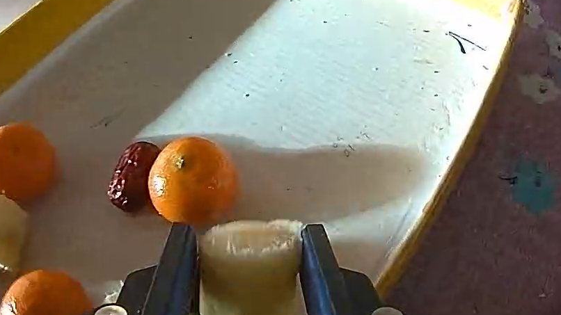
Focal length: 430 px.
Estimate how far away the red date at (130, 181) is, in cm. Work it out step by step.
True span ≈ 3.0 cm
Edges: (124, 211), (140, 141)
Apparent span = √((140 − 124)² + (211 − 141)²) = 72 px
Depth = focal length × true span ÷ apparent span = 430 × 3.0 ÷ 72 = 17.9 cm
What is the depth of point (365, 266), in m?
0.148
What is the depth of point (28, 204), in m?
0.186
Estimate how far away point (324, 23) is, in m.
0.230
